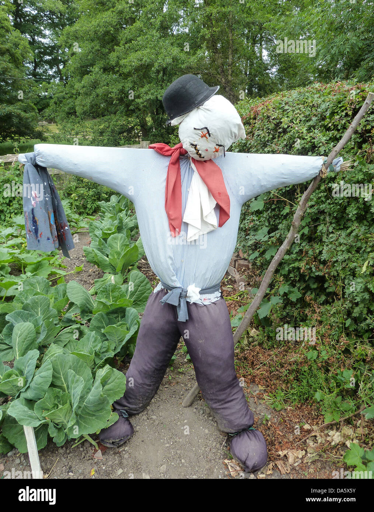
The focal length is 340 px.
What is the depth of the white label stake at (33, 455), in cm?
174.8
